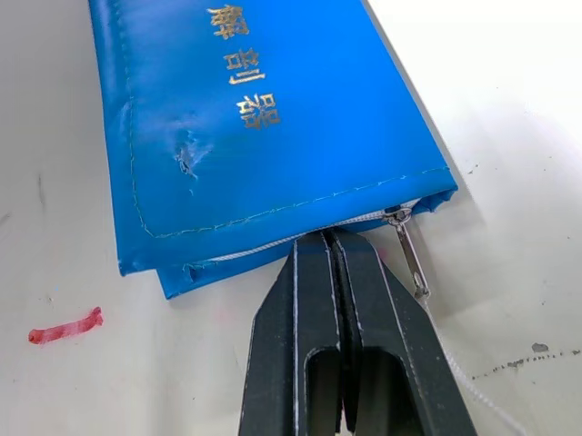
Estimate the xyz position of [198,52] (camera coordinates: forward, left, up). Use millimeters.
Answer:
(107, 28, 49)

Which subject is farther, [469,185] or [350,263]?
[469,185]

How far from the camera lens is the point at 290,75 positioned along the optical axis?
0.10 metres

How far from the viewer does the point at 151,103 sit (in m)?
0.10

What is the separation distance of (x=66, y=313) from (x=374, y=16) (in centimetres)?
13.9

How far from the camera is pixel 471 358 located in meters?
0.09

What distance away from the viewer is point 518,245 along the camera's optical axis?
9.9cm

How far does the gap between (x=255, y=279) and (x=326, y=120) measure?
0.05 meters

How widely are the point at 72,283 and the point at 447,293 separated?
10.5 cm

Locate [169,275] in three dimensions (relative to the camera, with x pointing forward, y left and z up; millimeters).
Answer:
(96, 33, -16)

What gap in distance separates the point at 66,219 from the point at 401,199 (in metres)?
0.10

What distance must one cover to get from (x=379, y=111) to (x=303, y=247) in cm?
4.3

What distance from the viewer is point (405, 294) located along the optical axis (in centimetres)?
7.0

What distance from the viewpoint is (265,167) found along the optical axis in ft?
0.30

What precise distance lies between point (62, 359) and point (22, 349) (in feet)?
0.04

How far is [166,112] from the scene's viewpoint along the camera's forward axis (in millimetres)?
99

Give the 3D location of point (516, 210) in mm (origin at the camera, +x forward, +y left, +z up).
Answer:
(103, -65, 2)

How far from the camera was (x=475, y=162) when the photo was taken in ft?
0.36

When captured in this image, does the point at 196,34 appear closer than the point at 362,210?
No

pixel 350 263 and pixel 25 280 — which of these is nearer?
pixel 350 263

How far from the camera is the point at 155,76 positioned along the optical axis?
0.10 m
